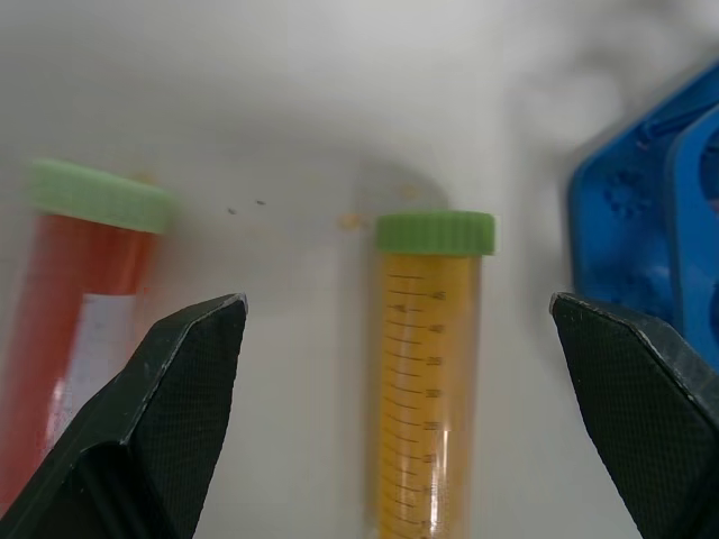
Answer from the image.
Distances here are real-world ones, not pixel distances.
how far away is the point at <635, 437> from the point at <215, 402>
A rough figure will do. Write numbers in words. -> seven centimetres
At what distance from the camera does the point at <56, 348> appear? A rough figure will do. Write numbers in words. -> eleven centimetres
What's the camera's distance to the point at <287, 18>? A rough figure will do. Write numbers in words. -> thirteen centimetres
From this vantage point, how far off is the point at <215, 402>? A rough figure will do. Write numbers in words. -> eight centimetres
